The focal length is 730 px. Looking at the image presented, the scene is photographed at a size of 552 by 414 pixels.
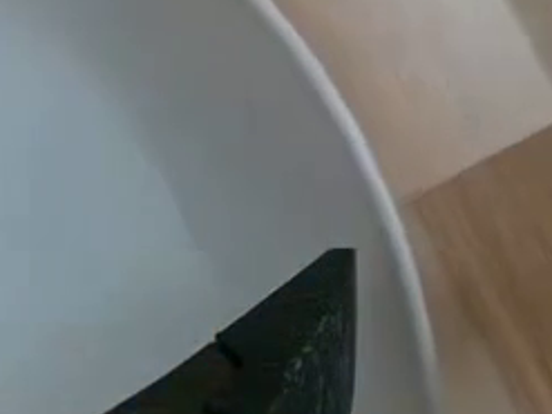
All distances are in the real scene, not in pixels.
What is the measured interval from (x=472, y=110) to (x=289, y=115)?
35 mm

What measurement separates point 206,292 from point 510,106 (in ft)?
0.224

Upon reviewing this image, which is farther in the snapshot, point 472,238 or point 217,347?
point 472,238

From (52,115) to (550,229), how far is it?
100 mm

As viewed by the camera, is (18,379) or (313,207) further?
(18,379)

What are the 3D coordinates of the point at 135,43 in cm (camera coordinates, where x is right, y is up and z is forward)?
(-2.6, 3.1, 14.2)

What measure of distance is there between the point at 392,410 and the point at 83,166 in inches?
2.99

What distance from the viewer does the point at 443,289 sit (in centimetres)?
13.6

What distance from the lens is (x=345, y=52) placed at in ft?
0.461

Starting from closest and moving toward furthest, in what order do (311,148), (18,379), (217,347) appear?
1. (217,347)
2. (311,148)
3. (18,379)

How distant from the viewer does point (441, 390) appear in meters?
0.138

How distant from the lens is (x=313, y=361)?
0.075 m

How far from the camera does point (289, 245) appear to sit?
137 mm

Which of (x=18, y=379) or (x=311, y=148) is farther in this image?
(x=18, y=379)

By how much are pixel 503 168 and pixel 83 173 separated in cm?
8.2

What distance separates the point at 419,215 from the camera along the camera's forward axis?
136mm

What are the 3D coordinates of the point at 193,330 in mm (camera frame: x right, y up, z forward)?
(-15, -24, 149)

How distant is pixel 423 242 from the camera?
0.448 feet

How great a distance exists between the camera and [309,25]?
14.2 centimetres

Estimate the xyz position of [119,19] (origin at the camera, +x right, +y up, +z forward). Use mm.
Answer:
(-29, 36, 142)

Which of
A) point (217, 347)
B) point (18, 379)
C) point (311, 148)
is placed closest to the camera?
point (217, 347)

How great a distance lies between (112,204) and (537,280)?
0.083 meters

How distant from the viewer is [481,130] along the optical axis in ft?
0.436
